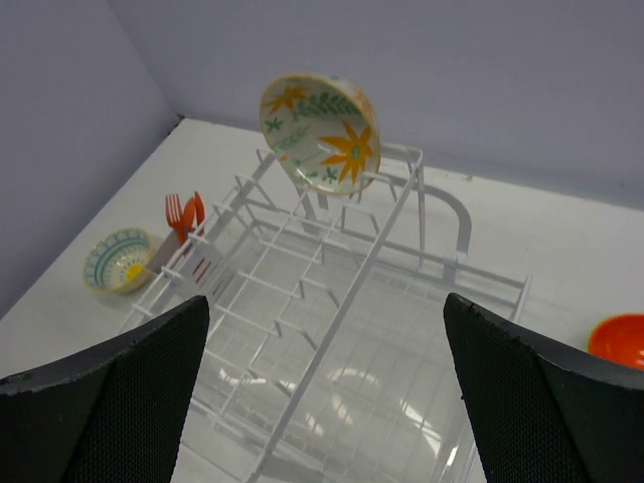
Where in the image do you see an orange bowl, and how far from the camera (in cm)? Return JSON.
Answer: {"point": [619, 341], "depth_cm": 43}
How much distance separates the camera from the cream flower bowl? (in cm) Roughly is fine. Return JSON.
Answer: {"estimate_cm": 39}
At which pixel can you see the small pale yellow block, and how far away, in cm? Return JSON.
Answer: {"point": null, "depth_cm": null}
